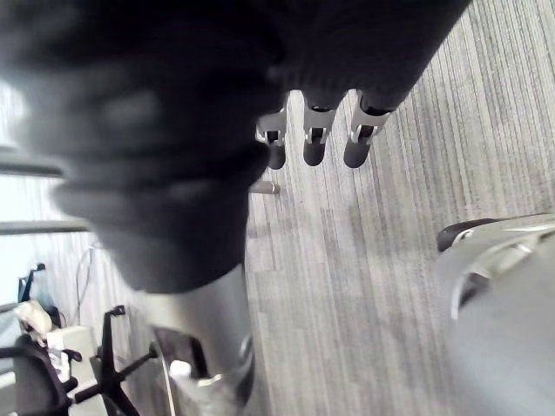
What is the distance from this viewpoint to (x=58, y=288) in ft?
4.469

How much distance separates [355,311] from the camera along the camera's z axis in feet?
2.134

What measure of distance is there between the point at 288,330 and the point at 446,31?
2.617ft

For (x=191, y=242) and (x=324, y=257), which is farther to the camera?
(x=324, y=257)

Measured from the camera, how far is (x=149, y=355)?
0.993 metres

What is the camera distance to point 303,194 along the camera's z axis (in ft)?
2.363

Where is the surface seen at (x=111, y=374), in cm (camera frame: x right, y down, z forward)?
(-63.3, 63.6, 96.1)

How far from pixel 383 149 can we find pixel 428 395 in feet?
1.819

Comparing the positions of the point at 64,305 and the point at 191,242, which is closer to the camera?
the point at 191,242

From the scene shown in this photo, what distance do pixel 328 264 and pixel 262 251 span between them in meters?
0.211

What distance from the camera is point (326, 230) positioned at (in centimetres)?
68.7

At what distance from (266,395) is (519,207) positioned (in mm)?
830

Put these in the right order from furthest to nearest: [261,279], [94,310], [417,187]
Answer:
1. [94,310]
2. [261,279]
3. [417,187]

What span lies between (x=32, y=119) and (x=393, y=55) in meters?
0.082

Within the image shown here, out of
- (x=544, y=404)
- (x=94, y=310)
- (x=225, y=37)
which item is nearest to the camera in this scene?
(x=225, y=37)

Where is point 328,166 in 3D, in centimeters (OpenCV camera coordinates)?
(12.9, -10.6, 68.1)

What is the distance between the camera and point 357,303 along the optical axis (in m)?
0.647

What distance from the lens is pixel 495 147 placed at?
0.509 meters

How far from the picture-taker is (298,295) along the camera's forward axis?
737mm

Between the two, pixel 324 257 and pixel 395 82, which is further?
pixel 324 257

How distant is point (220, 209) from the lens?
2.42 inches

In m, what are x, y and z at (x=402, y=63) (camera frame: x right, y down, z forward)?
(0.034, -0.040, 0.075)
